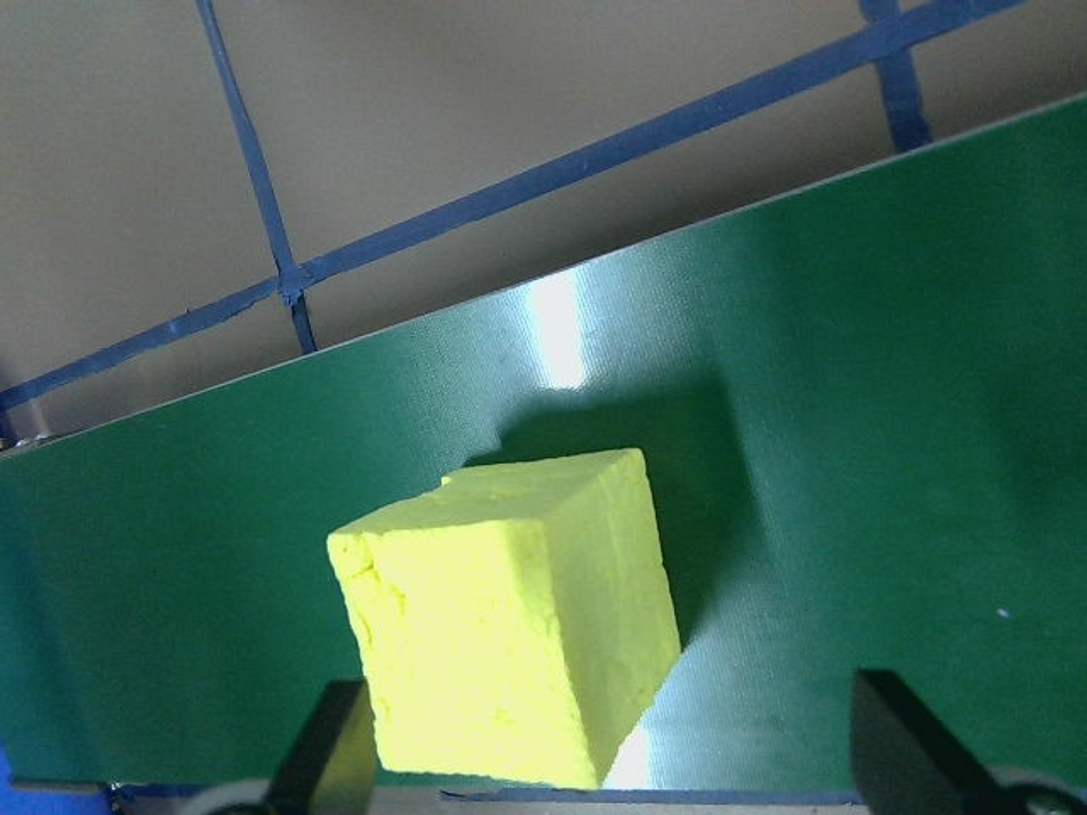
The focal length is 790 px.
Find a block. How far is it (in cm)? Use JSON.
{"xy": [512, 637], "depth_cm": 16.3}
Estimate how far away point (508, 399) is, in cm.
22.3
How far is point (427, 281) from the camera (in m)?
0.306
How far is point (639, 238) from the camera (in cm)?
26.8
